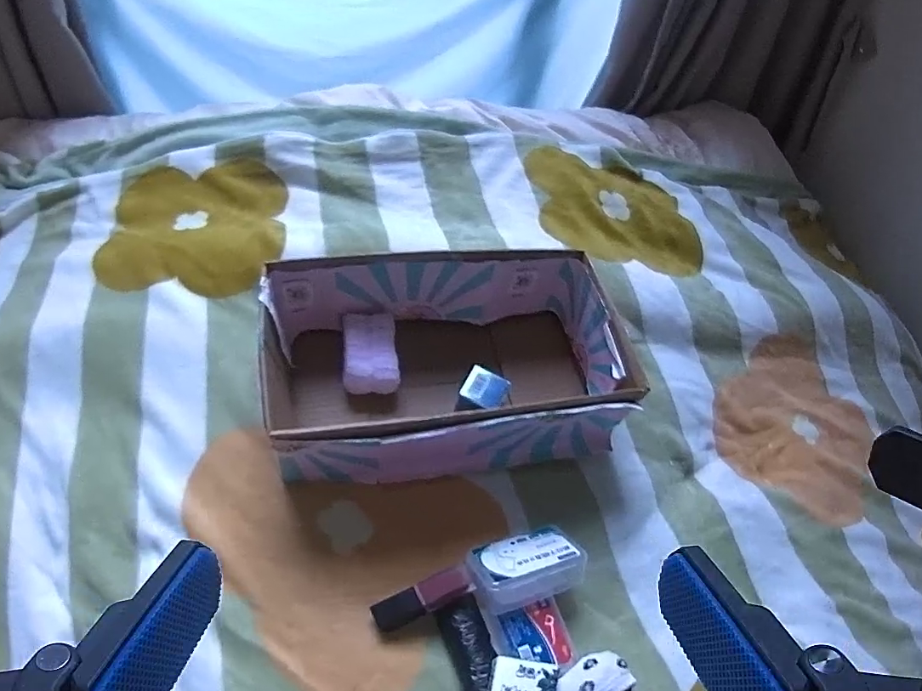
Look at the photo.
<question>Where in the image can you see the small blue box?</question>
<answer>(485, 387)</answer>
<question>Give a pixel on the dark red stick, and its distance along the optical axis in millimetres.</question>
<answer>(420, 601), 381 millimetres</answer>
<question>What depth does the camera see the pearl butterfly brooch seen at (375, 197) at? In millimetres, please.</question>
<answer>not in this picture</answer>
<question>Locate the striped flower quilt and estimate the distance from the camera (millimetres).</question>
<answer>(15, 388), 414 millimetres</answer>
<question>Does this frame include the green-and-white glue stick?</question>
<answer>no</answer>
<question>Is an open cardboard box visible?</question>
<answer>yes</answer>
